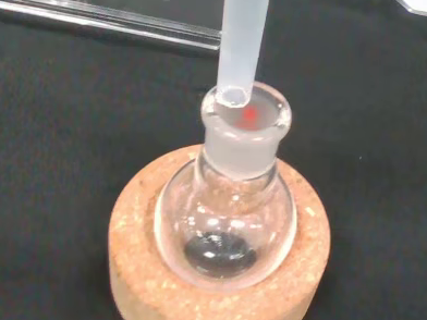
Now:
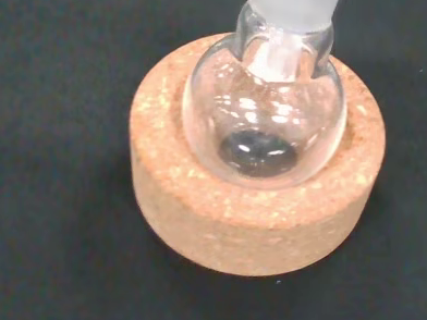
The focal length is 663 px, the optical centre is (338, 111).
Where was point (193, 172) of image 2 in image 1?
[166, 283]
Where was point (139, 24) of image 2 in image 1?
[108, 130]
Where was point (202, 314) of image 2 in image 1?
out of view
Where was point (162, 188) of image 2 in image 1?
[141, 300]
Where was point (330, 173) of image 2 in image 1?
[284, 273]
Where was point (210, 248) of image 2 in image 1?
out of view
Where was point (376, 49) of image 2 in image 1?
[320, 139]
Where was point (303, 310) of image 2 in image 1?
out of view
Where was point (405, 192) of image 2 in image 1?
[349, 274]
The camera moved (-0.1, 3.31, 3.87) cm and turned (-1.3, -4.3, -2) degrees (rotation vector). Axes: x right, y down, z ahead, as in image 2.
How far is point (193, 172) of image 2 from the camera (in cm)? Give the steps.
Same point in image 1: (166, 283)
Lens distortion: small
Corrected for the turn = (166, 283) rotated by (1.3, 4.3, 2) degrees = (213, 259)
Parallax in y = 259 − 172 = 87 px
Pixels from centre = 259 − 111 = 148 px
Depth = (focal length × move down − pixels from centre × move ahead) / parallax = (663 × 3.31 − 148 × 3.87) / 87 = (2194.53 − 572.76) / 87 = 1621.77 / 87 = 18.6 cm
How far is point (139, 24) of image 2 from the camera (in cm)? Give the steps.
Same point in image 1: (108, 130)
Lens distortion: small
Corrected for the turn = (108, 130) rotated by (1.3, 4.3, 2) degrees = (162, 108)
Parallax in y = 108 − 24 = 84 px
Pixels from centre = 108 − 111 = -3 px
Depth = (focal length × move down − pixels from centre × move ahead) / parallax = (663 × 3.31 − (-3) × 3.87) / 84 = (2194.53 − (-11.61)) / 84 = 2206.14 / 84 = 26.3 cm
